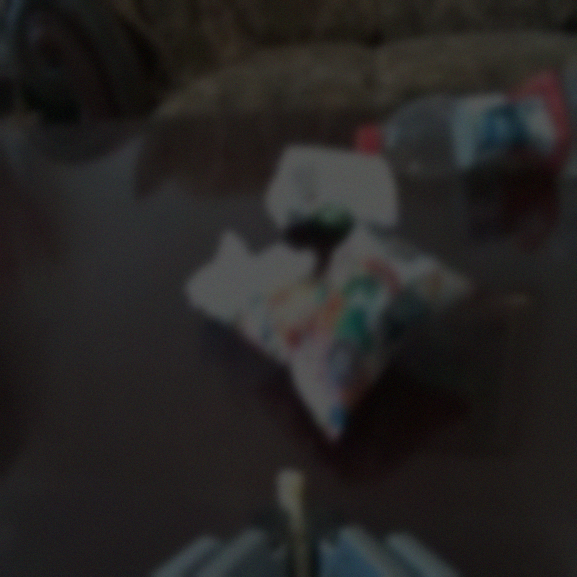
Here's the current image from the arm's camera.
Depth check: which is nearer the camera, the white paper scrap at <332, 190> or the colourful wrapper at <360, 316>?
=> the colourful wrapper
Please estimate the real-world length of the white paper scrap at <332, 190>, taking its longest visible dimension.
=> 4.2 inches
